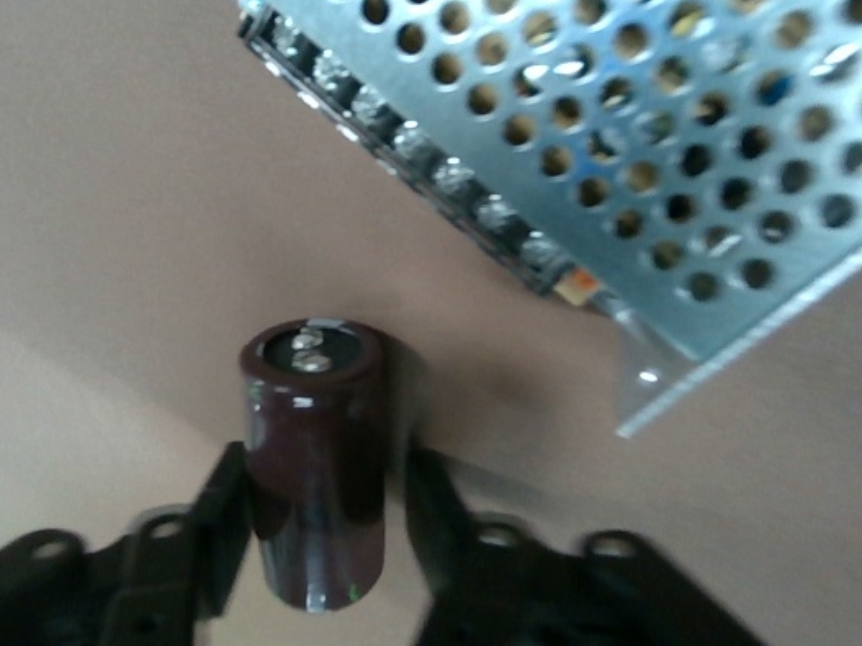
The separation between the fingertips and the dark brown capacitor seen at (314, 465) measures 4 cm.
